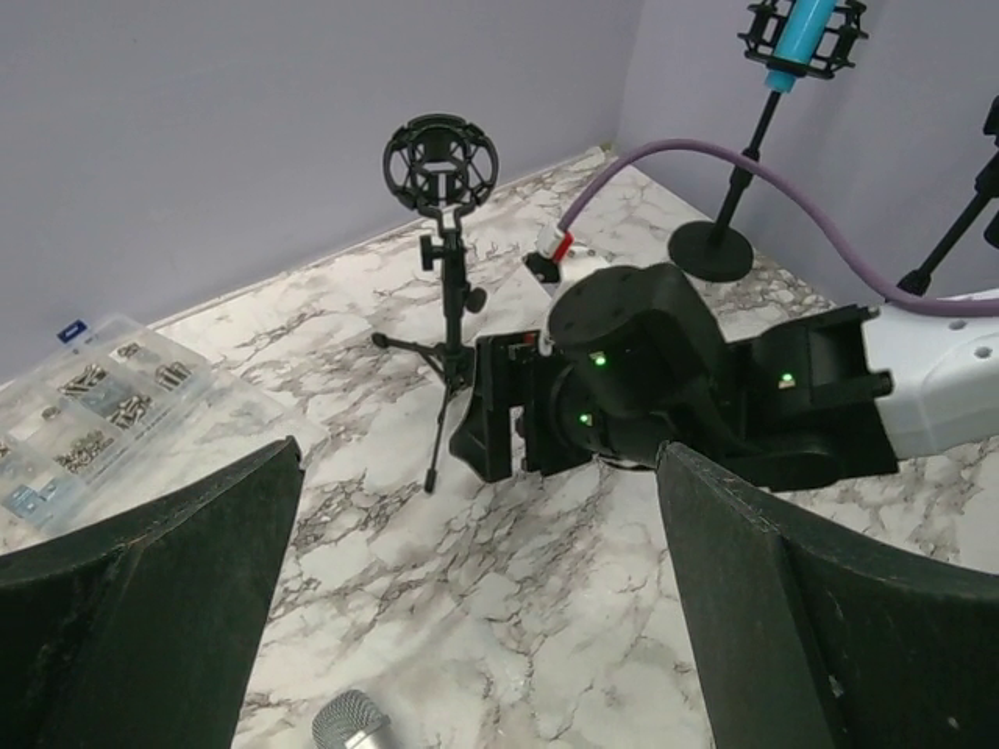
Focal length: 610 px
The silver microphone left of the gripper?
yes
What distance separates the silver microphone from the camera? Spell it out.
three hundred ninety-eight millimetres
